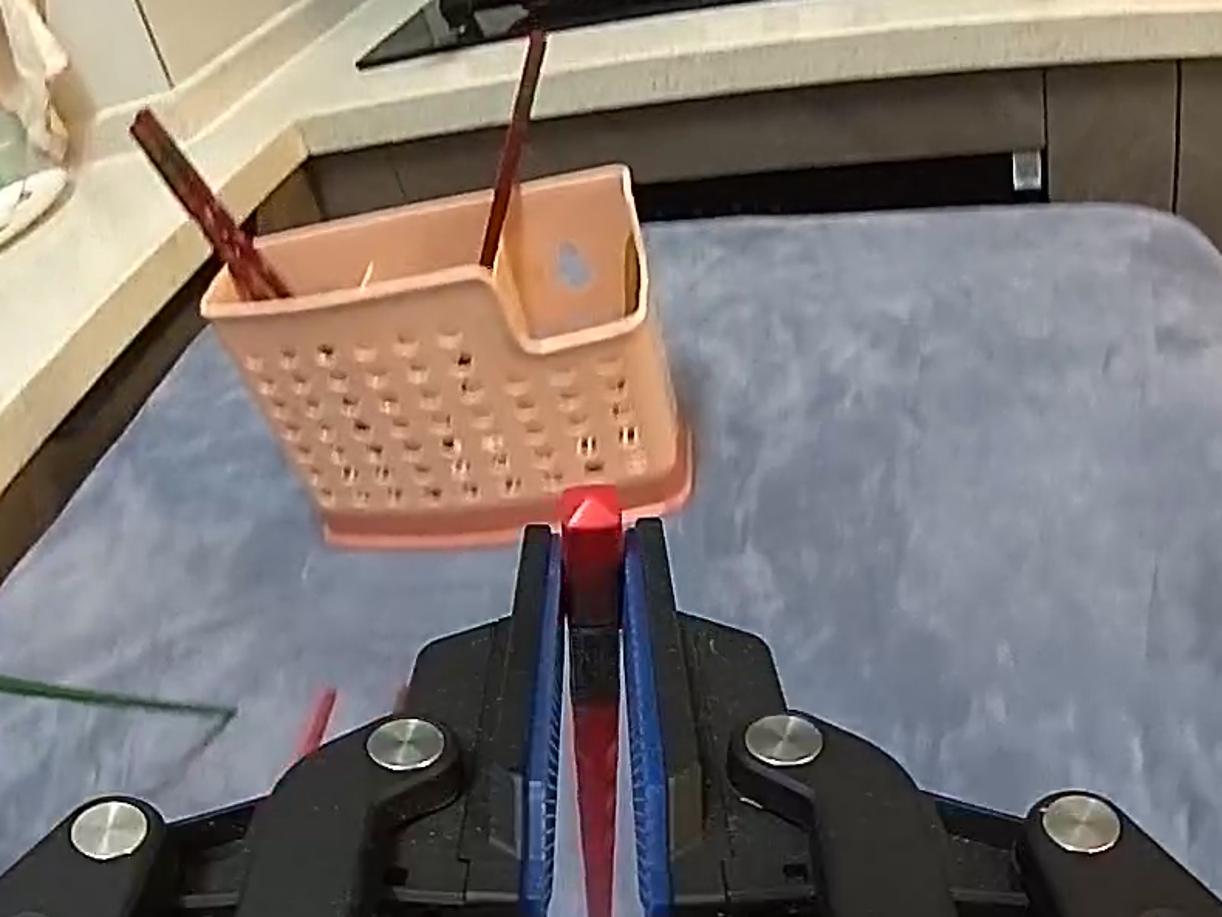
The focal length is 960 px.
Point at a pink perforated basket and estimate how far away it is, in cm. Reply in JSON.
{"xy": [432, 393], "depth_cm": 39.6}
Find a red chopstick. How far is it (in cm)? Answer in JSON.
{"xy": [225, 234], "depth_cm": 41.1}
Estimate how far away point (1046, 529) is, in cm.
36.3
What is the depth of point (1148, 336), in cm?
43.5
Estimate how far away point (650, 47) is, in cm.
77.5
